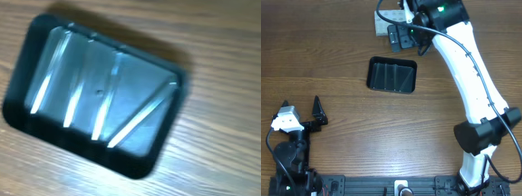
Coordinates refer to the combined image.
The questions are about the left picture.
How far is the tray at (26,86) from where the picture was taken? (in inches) 13.6 inches
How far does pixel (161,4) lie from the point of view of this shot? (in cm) 33.8 centimetres
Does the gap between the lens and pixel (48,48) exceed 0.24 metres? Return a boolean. true
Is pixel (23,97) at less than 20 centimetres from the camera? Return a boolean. false
